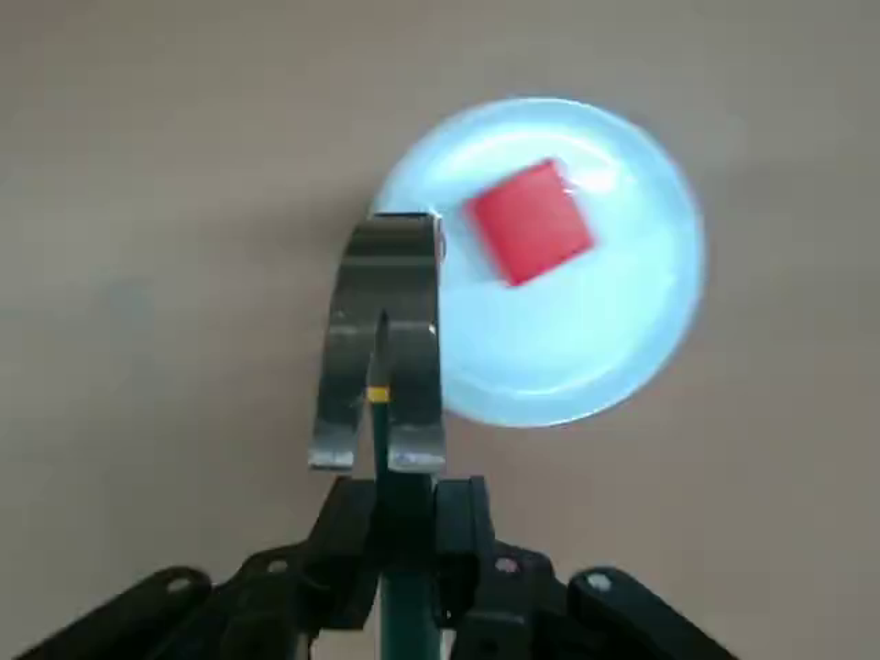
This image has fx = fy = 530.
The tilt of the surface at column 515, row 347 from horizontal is 5°.
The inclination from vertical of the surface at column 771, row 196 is 90°.
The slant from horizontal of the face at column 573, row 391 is 34°.
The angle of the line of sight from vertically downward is 14°.
